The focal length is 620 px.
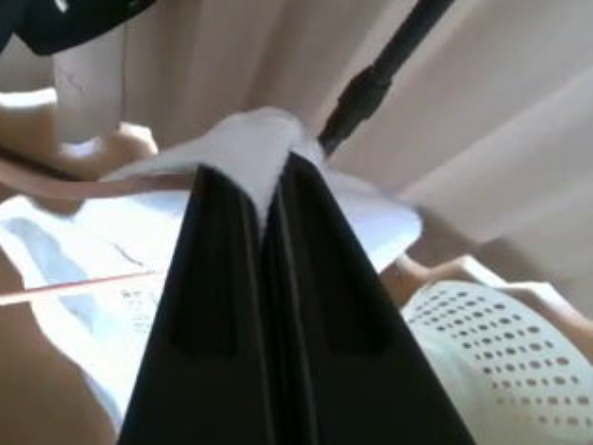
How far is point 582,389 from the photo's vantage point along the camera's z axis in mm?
1196

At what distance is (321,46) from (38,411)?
2.808 feet

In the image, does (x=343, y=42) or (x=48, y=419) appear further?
(x=48, y=419)

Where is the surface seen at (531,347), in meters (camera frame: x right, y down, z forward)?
(0.437, 0.234, 1.245)

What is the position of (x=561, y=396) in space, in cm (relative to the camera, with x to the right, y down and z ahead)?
(48.5, 32.1, 123.3)

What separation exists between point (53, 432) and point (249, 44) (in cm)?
81.0

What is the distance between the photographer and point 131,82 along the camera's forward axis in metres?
1.168

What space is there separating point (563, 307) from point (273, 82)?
35.55 inches

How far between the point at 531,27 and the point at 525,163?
29.6 cm

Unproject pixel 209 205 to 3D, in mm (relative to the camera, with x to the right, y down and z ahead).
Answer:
(-17, -3, 118)

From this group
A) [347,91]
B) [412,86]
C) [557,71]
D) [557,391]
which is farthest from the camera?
[557,391]

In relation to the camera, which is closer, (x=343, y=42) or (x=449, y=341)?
(x=343, y=42)

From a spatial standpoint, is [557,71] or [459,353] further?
[459,353]

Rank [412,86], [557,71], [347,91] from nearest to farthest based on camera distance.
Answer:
1. [347,91]
2. [557,71]
3. [412,86]

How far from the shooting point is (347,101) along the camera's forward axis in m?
0.569

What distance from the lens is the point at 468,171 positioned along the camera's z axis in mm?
1096

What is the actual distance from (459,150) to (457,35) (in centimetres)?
22.7

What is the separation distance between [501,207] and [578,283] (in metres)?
0.326

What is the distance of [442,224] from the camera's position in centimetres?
130.1

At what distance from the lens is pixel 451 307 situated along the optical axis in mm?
1254

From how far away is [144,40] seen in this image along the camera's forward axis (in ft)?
3.363

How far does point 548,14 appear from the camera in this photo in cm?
75.4

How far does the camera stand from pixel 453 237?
52.78 inches
